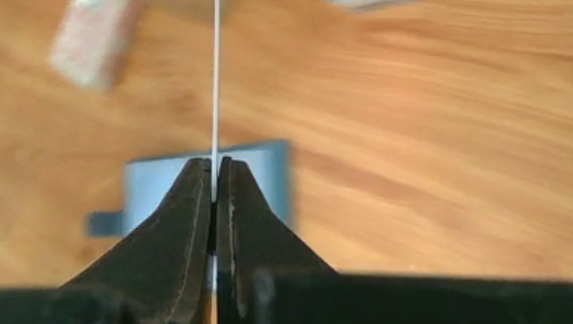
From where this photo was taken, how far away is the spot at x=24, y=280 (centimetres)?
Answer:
Maybe 61.5 centimetres.
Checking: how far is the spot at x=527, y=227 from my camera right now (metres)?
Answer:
Around 0.357 metres.
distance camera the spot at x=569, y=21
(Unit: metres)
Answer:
0.350 metres, roughly.
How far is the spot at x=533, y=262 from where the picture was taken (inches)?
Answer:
About 14.0 inches from the camera.
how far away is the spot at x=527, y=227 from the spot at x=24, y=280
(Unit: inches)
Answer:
Just about 18.6 inches.
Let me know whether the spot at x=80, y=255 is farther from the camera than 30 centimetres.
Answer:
yes
